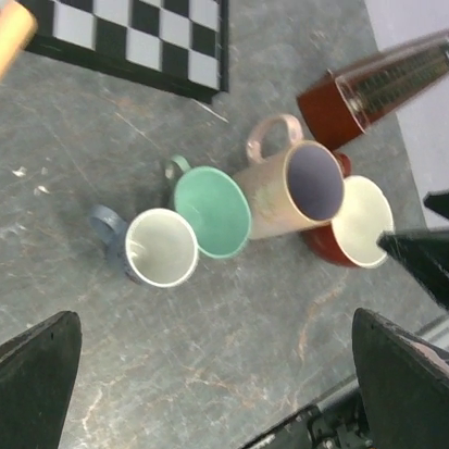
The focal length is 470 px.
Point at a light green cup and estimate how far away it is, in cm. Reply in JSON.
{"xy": [208, 198], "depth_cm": 51.7}
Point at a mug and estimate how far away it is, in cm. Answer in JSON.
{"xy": [275, 187], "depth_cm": 47.2}
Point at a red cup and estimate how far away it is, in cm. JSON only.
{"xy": [333, 236], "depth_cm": 54.2}
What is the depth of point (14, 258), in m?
0.425
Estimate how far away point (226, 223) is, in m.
0.516
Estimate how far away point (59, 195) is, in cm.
45.3
